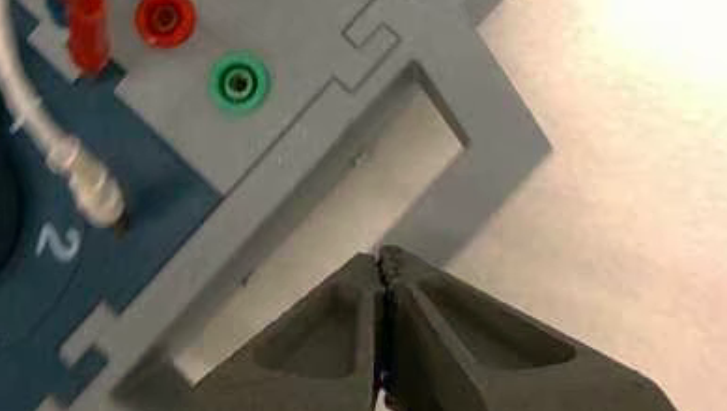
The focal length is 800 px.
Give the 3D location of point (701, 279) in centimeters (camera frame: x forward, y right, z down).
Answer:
(25.9, 10.7, 2.3)

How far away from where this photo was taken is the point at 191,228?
0.602 feet

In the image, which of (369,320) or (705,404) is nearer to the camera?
(369,320)

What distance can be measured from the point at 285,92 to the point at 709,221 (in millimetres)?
153

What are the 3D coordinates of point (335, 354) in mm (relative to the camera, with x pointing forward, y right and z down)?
(95, -3, 17)

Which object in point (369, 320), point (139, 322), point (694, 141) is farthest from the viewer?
point (694, 141)

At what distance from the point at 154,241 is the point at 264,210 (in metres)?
0.027

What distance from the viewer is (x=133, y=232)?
7.27 inches

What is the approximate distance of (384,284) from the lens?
123mm

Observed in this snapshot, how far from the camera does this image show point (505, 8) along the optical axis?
0.261 metres

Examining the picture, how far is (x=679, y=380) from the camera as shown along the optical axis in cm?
26.1

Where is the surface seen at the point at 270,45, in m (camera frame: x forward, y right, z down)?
(0.180, -0.022, -0.037)

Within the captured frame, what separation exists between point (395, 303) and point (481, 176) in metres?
0.064

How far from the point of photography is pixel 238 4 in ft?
0.592

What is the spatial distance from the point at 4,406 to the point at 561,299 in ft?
0.546

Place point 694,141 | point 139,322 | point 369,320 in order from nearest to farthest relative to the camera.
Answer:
point 369,320 → point 139,322 → point 694,141

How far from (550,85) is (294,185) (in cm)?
11.5

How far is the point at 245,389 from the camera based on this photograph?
0.084m

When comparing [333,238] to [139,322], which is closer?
[139,322]

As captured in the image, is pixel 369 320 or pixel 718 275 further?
pixel 718 275

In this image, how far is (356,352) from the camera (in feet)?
0.315

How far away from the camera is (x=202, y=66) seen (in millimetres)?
182

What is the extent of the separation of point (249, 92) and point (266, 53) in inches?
0.40
